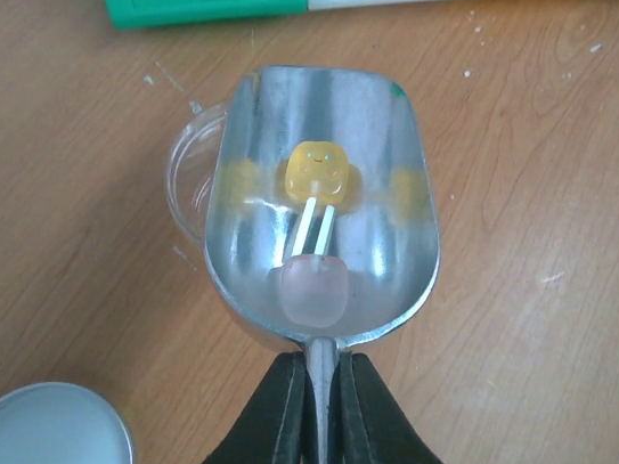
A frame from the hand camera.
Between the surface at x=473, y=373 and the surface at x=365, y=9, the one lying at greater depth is the surface at x=365, y=9.
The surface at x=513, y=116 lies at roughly 297 mm from the camera.
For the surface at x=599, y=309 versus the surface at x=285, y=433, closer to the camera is the surface at x=285, y=433.
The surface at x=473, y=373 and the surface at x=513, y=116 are 171 mm apart.
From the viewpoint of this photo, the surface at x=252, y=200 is 132 mm away.
